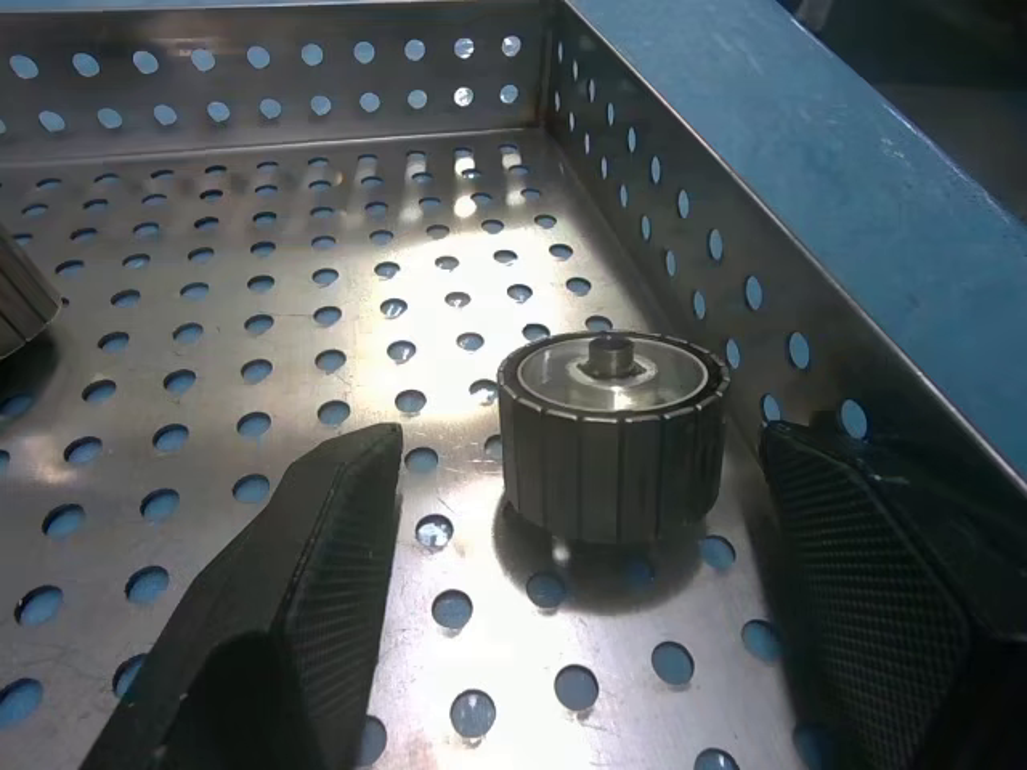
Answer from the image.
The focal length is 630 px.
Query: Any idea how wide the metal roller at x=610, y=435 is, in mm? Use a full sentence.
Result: The physical width of the metal roller at x=610, y=435 comes out to 35 mm.
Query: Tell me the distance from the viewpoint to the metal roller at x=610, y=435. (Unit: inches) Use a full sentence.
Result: Measured from the camera, the metal roller at x=610, y=435 is 3.5 in away.
